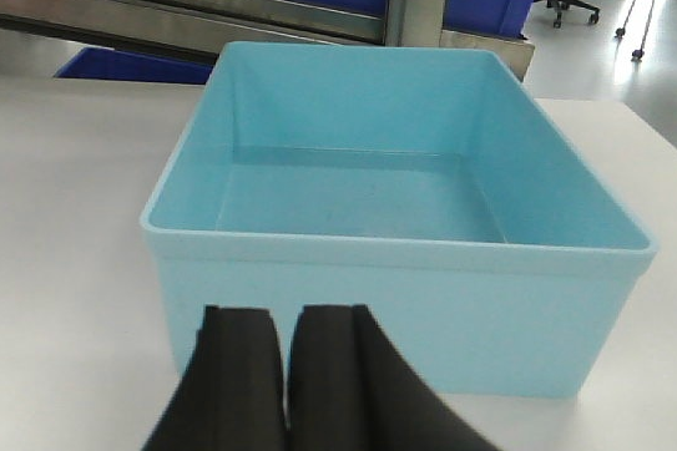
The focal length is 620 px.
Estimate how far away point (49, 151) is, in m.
0.591
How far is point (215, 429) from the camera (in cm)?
7.8
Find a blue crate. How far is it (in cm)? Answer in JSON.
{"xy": [398, 182], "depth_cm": 55.3}
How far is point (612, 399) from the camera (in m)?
0.355
